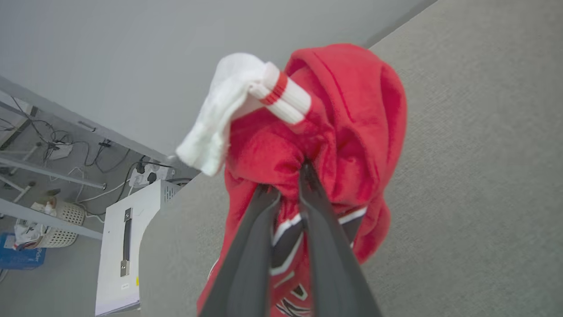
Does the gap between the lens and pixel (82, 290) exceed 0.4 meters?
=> yes
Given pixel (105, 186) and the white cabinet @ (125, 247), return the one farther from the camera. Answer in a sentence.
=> Of the pair pixel (105, 186) and the white cabinet @ (125, 247), the one farther out is pixel (105, 186).
